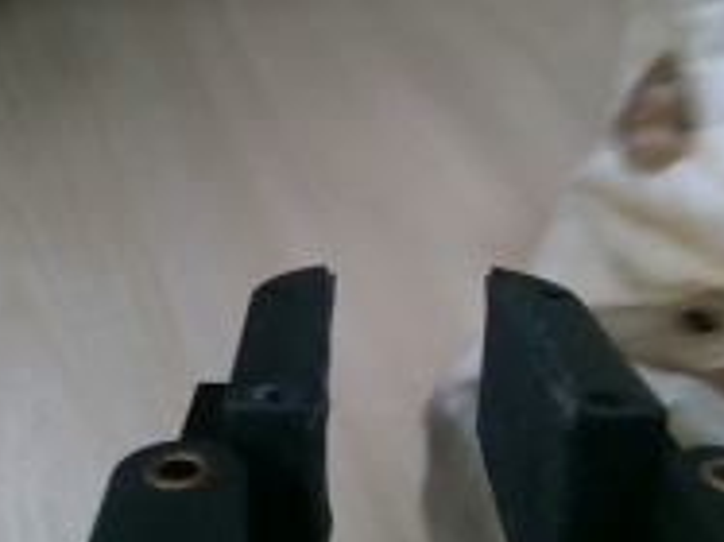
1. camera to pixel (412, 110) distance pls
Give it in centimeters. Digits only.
22.1
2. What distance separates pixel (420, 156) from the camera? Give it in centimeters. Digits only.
21.2
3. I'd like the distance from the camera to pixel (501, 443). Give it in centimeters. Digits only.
8.6
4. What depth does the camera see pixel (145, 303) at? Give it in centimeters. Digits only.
19.7
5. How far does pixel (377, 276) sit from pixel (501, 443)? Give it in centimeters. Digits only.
10.9
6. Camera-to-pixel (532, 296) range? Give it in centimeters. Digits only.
8.9
